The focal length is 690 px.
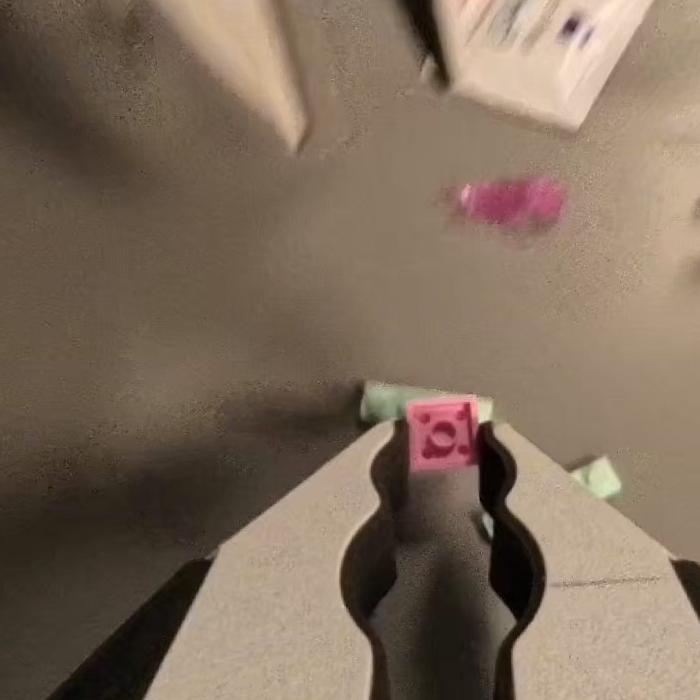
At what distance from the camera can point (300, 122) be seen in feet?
0.441

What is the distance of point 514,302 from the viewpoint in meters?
0.180

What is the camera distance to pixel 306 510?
0.105m

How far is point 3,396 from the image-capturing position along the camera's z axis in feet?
0.680

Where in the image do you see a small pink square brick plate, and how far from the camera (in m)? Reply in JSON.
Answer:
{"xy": [443, 435], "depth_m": 0.142}

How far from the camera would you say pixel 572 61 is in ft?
0.680

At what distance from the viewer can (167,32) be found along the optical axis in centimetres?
25.5

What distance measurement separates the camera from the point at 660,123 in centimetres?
19.3
